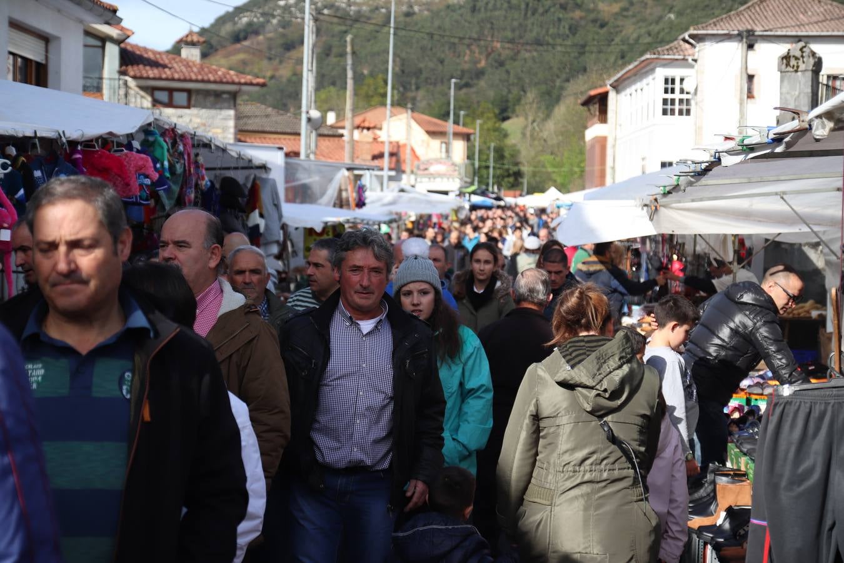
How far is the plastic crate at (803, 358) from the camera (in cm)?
1122.7
